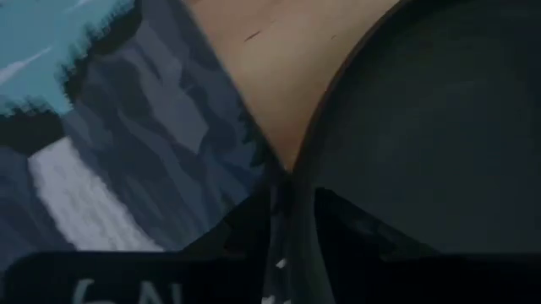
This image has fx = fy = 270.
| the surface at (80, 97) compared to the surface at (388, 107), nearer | the surface at (80, 97) |
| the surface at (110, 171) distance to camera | 13 centimetres |
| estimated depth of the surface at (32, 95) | 12 centimetres |
